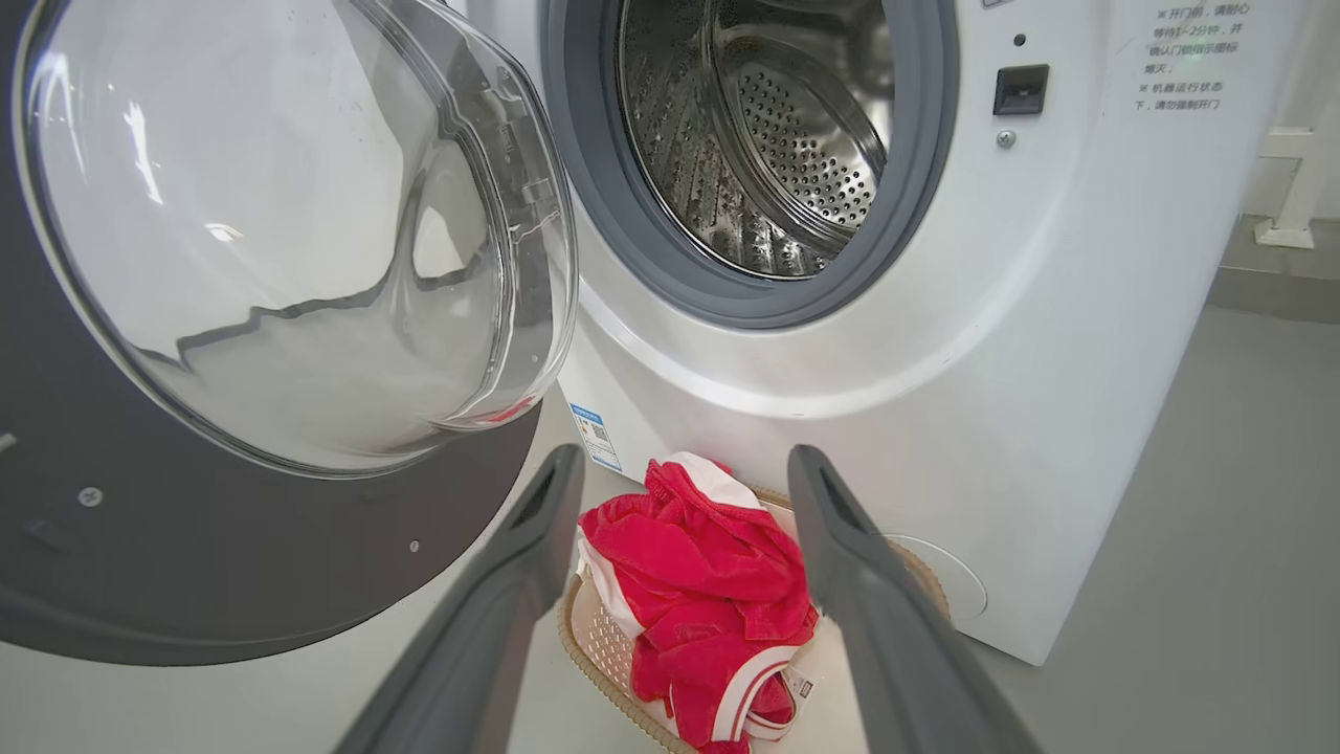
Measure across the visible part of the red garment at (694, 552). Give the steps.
True size ≈ 21.8 cm
Edge pixels: (666, 463), (746, 712)
Size in pixels = √((746 - 666)² + (712 - 463)²) = 262 px
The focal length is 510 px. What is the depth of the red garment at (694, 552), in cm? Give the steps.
Depth = focal length × true size / size in pixels = 510 × 21.8 / 262 = 42.4 cm
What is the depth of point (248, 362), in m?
0.208
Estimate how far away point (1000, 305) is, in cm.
29.2
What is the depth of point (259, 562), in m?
0.232
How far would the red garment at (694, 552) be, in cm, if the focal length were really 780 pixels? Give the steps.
Depth = focal length × true size / size in pixels = 780 × 21.8 / 262 = 64.9 cm
